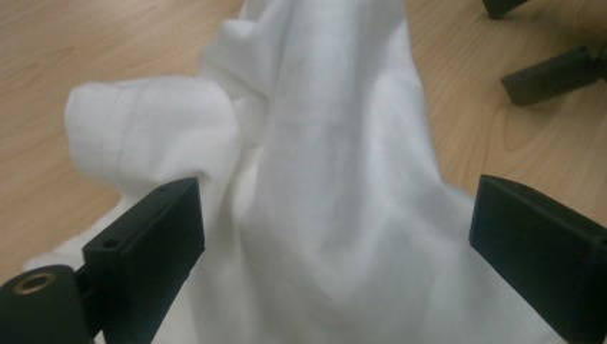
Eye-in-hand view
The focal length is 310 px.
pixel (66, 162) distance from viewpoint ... 17.2 centimeters.
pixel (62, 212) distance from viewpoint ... 15.6 centimeters.
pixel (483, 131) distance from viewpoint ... 18.4 centimeters.
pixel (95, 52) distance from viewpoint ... 22.3 centimeters.
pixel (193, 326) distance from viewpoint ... 11.4 centimeters.
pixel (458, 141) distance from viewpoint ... 18.0 centimeters.
